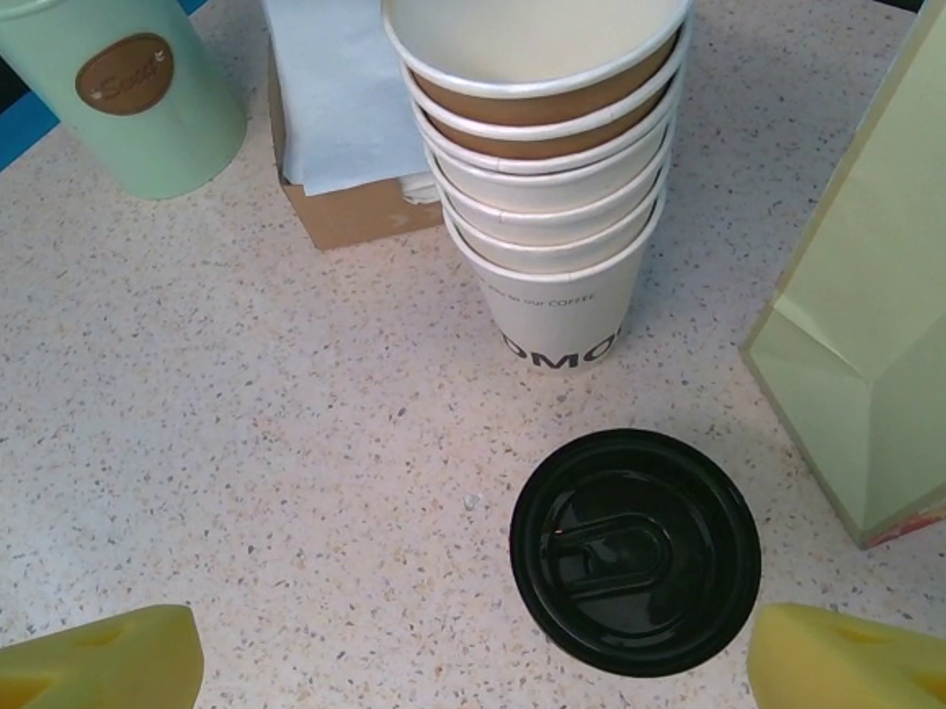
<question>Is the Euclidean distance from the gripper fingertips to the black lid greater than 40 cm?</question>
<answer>No.</answer>
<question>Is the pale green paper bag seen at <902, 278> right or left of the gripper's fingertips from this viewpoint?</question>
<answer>right</answer>
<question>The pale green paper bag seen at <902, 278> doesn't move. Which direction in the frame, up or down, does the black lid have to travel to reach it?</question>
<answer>up</answer>
